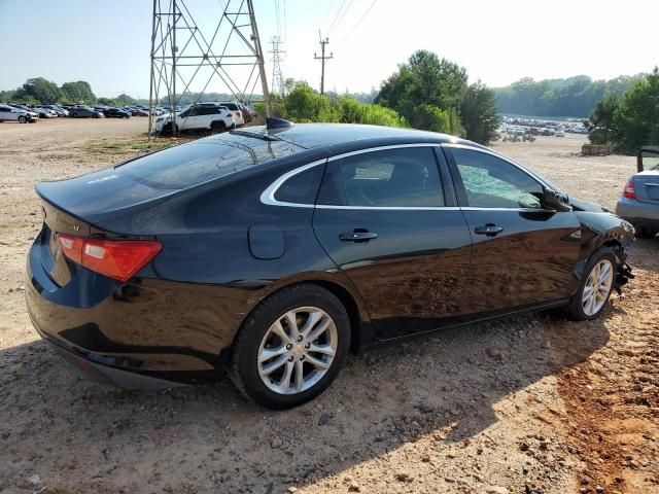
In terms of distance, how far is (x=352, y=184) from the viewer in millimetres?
3357

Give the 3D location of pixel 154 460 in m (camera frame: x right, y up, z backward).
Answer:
(-0.87, -1.07, -2.72)

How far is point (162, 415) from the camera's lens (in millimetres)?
3100

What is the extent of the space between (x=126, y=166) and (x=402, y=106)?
1681 inches

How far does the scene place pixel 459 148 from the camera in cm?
390

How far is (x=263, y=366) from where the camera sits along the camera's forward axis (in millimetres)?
3012

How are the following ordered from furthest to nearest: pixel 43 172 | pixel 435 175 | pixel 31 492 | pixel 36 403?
pixel 43 172
pixel 435 175
pixel 36 403
pixel 31 492

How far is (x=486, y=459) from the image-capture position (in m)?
2.88

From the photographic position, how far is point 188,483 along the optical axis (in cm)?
258

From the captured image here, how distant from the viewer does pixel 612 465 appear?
289cm

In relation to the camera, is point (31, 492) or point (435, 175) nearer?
point (31, 492)

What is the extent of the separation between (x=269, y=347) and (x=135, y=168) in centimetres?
149

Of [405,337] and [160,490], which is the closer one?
[160,490]

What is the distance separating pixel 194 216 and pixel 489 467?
200 cm

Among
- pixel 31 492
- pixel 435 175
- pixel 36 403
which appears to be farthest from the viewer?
pixel 435 175

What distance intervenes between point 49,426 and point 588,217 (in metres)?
4.22

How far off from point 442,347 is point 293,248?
1.77m

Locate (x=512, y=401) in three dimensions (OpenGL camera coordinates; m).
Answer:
(1.16, -0.98, -3.47)

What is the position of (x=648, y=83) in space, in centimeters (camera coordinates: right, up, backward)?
(3058, 1566, -5234)

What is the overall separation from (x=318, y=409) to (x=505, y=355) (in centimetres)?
162

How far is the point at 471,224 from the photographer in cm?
374

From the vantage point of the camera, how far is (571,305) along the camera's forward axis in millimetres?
4645

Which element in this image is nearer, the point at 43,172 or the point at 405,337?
the point at 405,337
